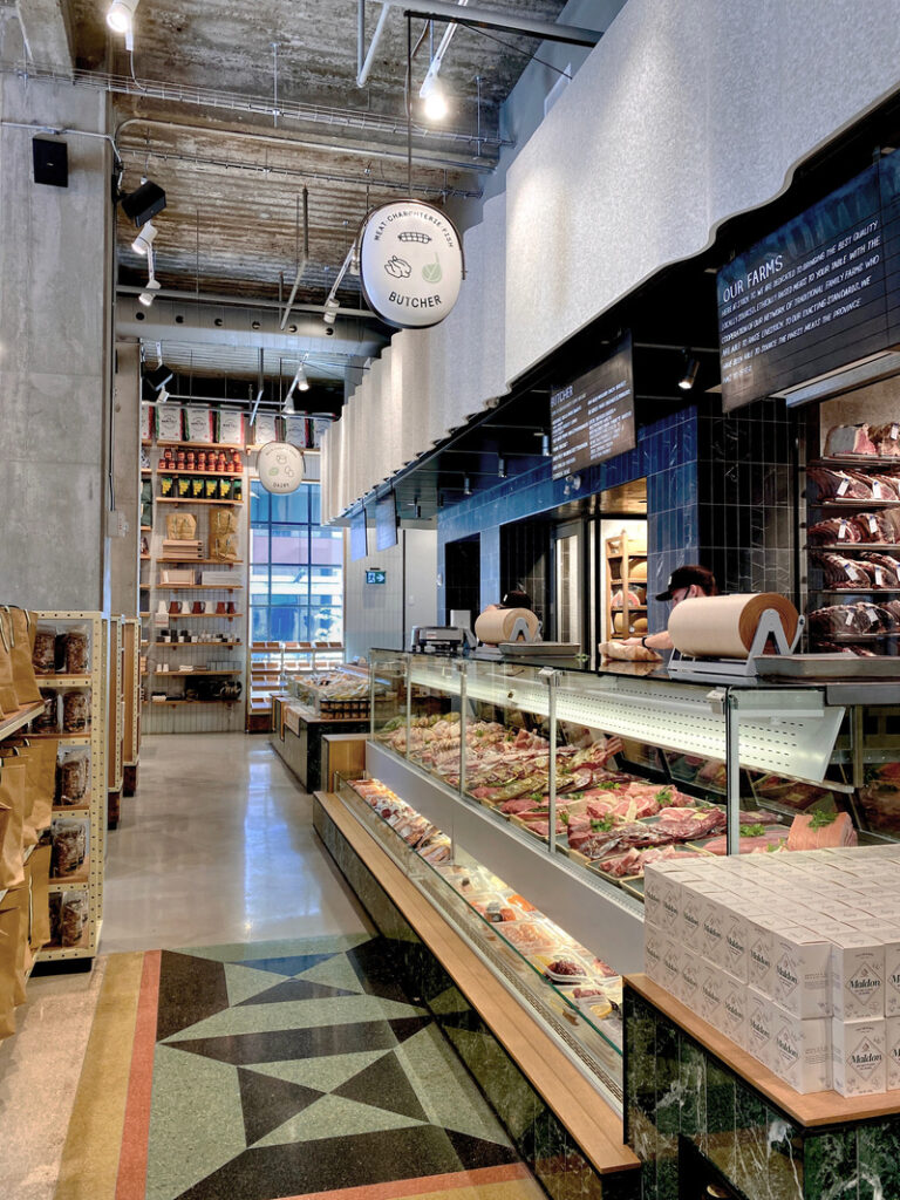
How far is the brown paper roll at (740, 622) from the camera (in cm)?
227.5
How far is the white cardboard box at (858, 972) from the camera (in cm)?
127.9
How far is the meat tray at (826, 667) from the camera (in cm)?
205.9
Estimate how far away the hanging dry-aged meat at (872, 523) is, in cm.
525.8
